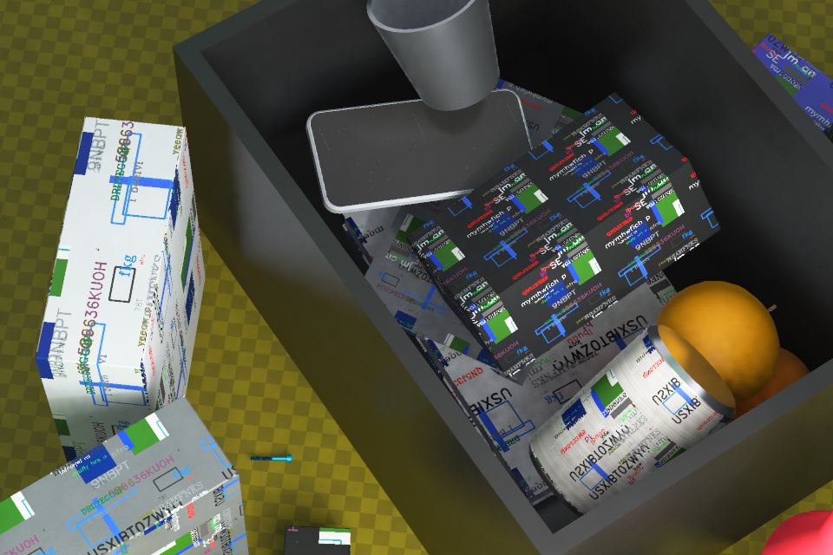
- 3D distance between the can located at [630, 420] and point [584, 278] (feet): 0.3
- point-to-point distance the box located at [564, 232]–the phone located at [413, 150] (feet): 0.4
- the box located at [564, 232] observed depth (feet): 4.2
